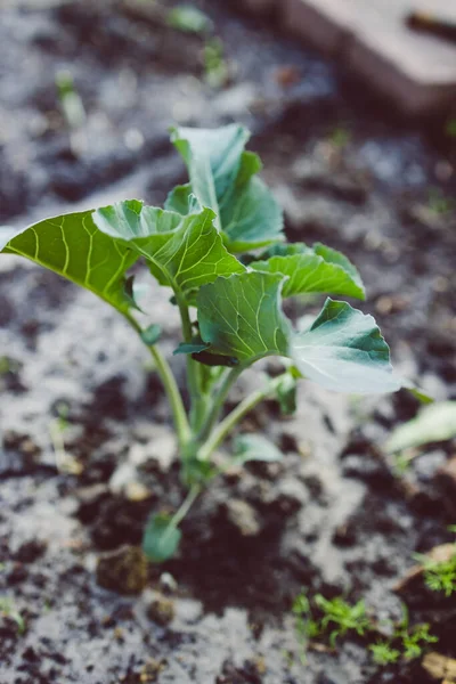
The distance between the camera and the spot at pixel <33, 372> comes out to 0.580 m.
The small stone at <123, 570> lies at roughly 0.489 m from the camera.
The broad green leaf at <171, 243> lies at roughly 0.394 m from the camera.
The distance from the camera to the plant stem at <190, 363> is 0.467 m.
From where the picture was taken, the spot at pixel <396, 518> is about 0.542 m away.
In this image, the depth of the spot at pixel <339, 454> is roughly 0.572 m.
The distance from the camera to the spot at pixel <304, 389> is 0.606 m.
